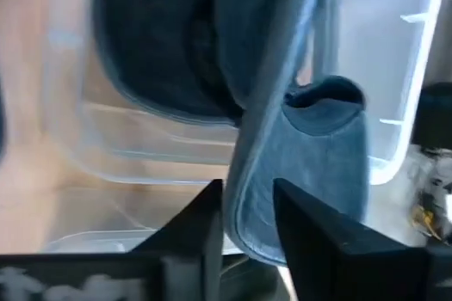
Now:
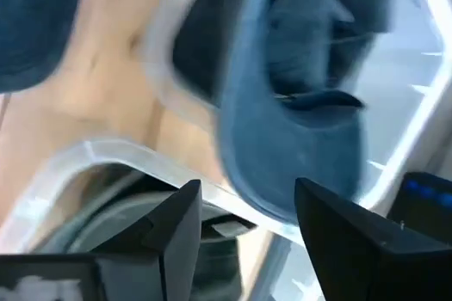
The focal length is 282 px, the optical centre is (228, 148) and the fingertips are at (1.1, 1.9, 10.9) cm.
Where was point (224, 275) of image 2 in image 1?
[264, 286]
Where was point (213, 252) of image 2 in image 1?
[245, 268]
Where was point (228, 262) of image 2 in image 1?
[265, 272]
